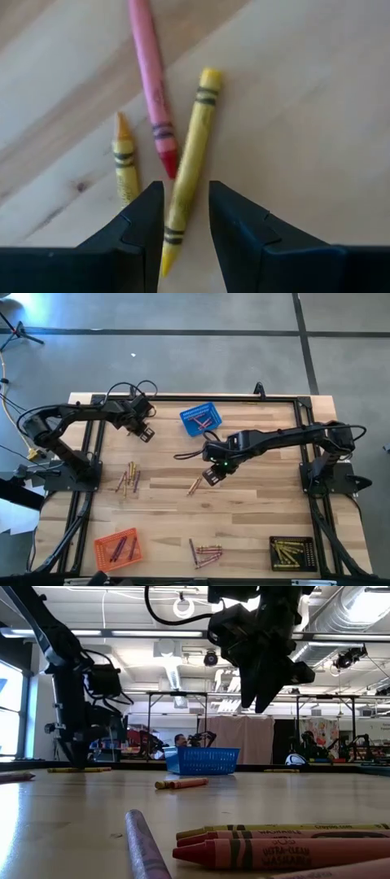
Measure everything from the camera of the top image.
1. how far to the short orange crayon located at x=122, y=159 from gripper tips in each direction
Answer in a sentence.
1.1 in to the left, 0.4 in up and 0.5 in forward to get there.
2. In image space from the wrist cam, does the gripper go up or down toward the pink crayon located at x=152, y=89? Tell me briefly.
In the picture, up.
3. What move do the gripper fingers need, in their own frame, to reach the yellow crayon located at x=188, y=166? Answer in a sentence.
Move 0.0 in to the right, 0.4 in up and 0.2 in forward.
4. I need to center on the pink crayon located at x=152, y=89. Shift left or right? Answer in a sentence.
For the pink crayon located at x=152, y=89, it's left.
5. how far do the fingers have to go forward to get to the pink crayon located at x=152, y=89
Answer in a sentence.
That'd be 0.6 in.
